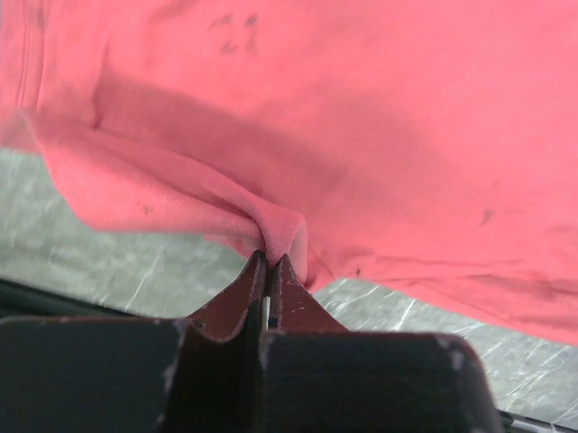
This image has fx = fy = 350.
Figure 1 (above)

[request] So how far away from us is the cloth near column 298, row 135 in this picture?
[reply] 23.3 cm.
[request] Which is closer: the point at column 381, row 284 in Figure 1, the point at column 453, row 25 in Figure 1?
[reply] The point at column 453, row 25 in Figure 1.
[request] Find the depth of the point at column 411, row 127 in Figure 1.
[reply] 25.0 cm.
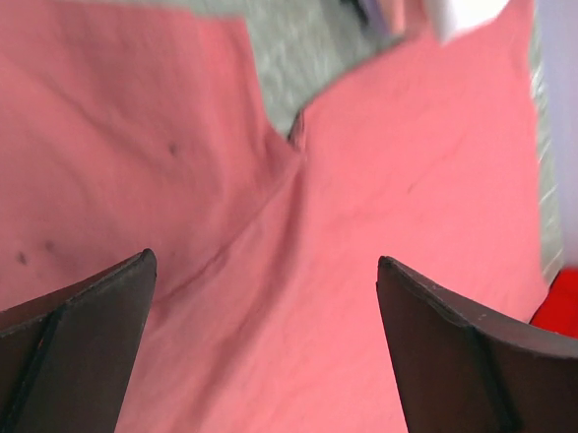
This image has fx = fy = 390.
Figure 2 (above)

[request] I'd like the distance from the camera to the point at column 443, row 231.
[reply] 42.4 cm.
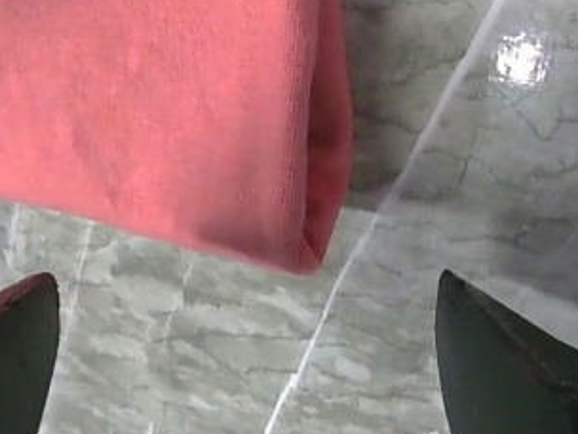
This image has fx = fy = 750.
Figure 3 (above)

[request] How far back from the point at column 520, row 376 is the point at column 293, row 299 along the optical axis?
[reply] 9.5 cm.
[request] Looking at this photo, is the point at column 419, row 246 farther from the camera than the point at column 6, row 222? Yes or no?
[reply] No.
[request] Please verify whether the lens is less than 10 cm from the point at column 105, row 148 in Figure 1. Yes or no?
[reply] No.
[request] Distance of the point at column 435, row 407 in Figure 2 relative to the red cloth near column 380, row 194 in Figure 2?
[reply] 26.3 cm.
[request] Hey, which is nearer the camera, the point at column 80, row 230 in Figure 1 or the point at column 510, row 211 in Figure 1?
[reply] The point at column 80, row 230 in Figure 1.
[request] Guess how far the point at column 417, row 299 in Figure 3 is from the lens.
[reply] 17.3 cm.
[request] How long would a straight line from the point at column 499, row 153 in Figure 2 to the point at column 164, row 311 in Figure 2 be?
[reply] 42.8 cm.
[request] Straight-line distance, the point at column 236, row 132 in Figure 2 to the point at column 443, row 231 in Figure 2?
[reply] 28.0 cm.
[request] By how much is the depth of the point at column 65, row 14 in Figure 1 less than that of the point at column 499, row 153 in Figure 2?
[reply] 29.4 cm.
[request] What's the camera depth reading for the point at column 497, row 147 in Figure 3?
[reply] 14.6 cm.
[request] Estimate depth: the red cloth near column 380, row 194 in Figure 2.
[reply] 34.4 cm.
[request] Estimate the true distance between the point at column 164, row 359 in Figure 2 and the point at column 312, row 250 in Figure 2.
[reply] 13.3 cm.
